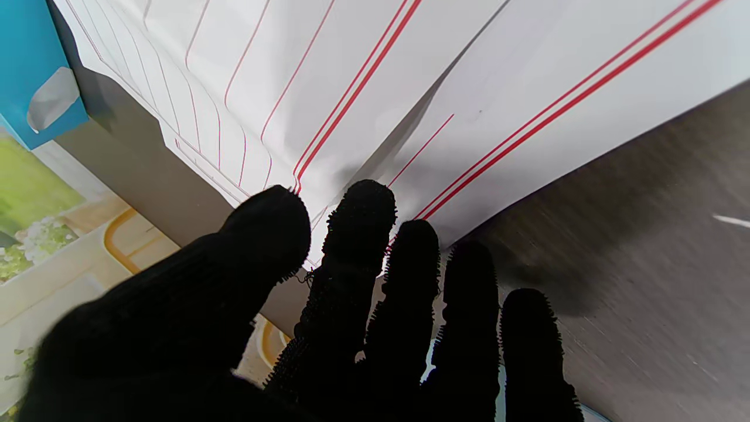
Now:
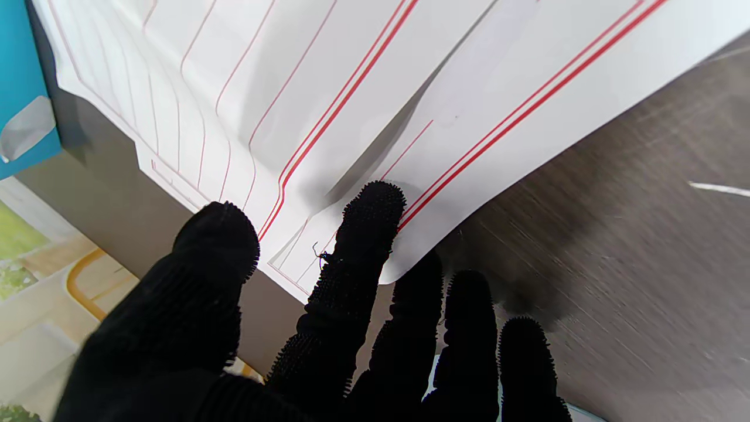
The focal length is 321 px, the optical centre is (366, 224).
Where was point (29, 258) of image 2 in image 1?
[69, 215]
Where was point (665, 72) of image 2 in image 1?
[701, 100]
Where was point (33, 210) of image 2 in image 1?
[69, 170]
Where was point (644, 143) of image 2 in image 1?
[668, 171]
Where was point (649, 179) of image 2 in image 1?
[670, 206]
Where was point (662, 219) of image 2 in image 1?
[679, 246]
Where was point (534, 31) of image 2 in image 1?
[556, 44]
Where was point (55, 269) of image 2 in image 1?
[94, 227]
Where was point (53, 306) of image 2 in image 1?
[94, 261]
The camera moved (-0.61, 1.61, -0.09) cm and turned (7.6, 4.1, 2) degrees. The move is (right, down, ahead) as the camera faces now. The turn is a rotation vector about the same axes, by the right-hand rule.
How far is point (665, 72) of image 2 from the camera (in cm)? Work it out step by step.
In image 1: (701, 100)
Lens distortion: too large to triangulate
Depth by eye: about 7.1 cm
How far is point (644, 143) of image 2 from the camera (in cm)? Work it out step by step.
In image 1: (668, 171)
Lens distortion: small
Without the rotation = (668, 171) rotated by (-7.6, -4.1, -2) degrees = (622, 207)
Disparity in y = 207 - 143 = 64 px
Pixels from centre = 207 - 224 = -17 px
Depth = (focal length * move down - pixels from centre * move ahead) / disparity = (321 * 1.61 - (-17) * (-0.09)) / 64 = (516.81 - 1.53) / 64 = 515.28 / 64 = 8.1 cm
